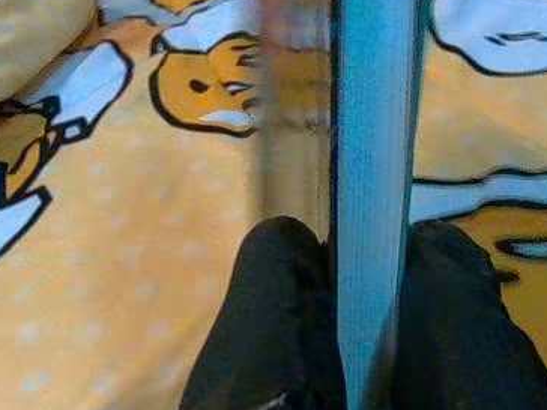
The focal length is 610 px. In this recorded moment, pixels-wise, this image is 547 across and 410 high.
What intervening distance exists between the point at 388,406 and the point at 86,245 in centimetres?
24.2

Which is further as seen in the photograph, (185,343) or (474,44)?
(474,44)

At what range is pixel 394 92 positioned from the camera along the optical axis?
0.231 ft

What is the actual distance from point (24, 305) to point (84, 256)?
0.108 ft

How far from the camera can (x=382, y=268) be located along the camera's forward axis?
0.073 m

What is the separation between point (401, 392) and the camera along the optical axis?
68 millimetres

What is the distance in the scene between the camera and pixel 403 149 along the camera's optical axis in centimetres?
7.2

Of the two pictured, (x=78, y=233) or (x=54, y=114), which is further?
(x=54, y=114)

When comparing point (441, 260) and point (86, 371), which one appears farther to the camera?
point (86, 371)

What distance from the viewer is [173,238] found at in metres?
0.282

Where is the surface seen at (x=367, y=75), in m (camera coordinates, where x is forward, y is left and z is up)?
(0.070, -0.011, 0.015)

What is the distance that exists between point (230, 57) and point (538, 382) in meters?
0.369

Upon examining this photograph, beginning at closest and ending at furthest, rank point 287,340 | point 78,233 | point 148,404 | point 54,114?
point 287,340, point 148,404, point 78,233, point 54,114

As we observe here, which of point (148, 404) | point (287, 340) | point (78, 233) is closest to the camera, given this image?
point (287, 340)

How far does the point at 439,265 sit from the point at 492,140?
24.1 cm

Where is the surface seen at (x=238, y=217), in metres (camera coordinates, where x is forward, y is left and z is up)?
(0.282, 0.016, -0.006)

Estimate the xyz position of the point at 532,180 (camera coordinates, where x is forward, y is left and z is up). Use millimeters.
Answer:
(271, -118, 11)

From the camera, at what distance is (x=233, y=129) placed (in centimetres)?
34.1

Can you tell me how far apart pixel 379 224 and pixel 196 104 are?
309 millimetres

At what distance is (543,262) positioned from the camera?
239 mm

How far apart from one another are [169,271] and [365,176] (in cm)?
20.6

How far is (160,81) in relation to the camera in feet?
1.300

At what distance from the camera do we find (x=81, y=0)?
17.57 inches
